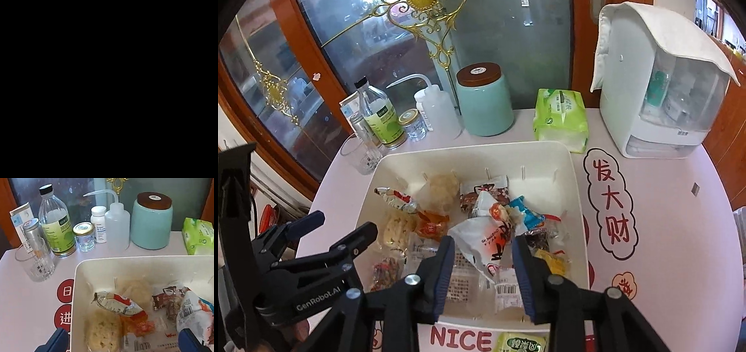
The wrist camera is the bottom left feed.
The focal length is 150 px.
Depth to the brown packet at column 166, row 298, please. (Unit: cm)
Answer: Close to 28 cm.
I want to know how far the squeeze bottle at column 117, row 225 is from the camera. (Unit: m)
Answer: It's about 0.36 m away.
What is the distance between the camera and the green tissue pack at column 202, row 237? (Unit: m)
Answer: Around 0.34 m.
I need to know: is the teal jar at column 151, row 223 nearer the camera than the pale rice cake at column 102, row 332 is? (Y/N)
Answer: N
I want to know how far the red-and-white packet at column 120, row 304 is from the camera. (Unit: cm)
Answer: It's roughly 21 cm from the lens.
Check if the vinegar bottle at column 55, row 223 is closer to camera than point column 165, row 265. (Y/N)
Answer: N
